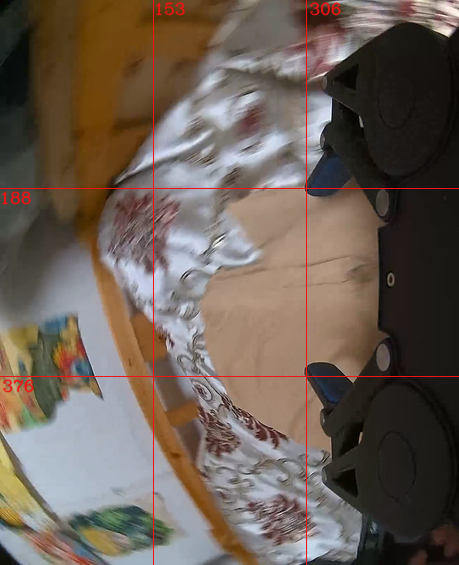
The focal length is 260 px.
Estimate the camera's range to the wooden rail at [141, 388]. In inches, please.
22.4
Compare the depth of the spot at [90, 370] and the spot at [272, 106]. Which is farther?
spot at [90, 370]
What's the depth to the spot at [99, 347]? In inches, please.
23.4
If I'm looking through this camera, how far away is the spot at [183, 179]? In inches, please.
13.9
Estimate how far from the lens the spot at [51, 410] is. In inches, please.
19.4
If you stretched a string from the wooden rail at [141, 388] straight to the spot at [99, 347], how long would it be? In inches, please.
6.1
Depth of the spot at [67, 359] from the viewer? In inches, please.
21.5
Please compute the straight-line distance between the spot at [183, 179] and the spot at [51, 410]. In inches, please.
26.1
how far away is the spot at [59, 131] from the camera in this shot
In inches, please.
10.1
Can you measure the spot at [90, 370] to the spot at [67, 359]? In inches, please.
2.7
